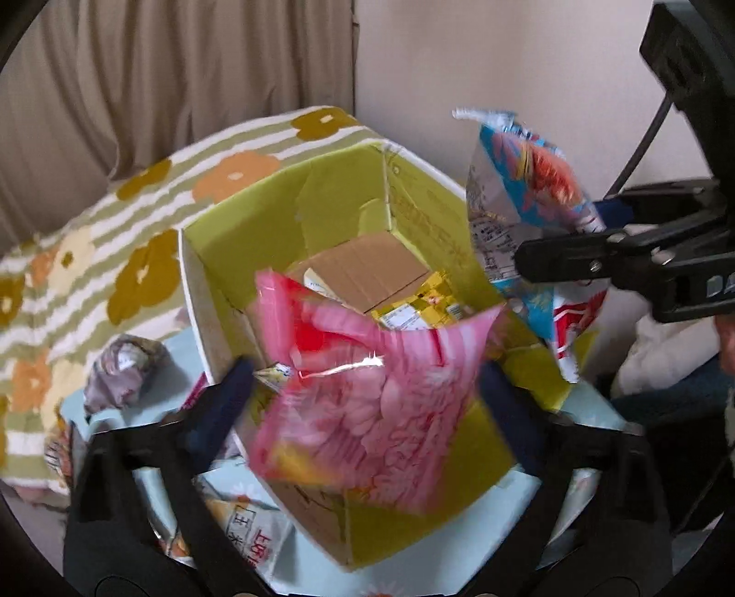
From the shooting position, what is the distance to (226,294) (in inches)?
11.53

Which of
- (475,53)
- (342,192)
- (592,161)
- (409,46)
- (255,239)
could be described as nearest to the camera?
(255,239)

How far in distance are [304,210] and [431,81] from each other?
871 mm

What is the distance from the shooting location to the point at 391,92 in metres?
1.024

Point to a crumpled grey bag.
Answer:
[124, 368]

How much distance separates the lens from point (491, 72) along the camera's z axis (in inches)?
24.07

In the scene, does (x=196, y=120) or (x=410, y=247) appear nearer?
(x=410, y=247)

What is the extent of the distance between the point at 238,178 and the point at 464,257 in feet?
2.493

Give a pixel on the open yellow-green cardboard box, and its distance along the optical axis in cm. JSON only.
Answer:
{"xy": [322, 207], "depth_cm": 33.0}

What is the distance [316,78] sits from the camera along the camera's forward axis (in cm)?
108.6

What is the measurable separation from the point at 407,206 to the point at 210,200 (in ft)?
2.153

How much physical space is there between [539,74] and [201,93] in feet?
4.095

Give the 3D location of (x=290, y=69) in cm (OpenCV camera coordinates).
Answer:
(-36.2, -98.0, 99.9)

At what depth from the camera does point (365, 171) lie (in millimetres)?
331

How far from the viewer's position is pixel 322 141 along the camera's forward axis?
2.913ft

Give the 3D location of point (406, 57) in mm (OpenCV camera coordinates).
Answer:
(147, -874, 840)

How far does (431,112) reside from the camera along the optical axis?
2.983 ft

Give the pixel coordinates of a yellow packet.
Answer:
[414,312]

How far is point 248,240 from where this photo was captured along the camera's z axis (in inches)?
11.29

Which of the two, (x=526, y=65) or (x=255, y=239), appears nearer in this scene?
(x=255, y=239)

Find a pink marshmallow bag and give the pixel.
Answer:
(368, 404)
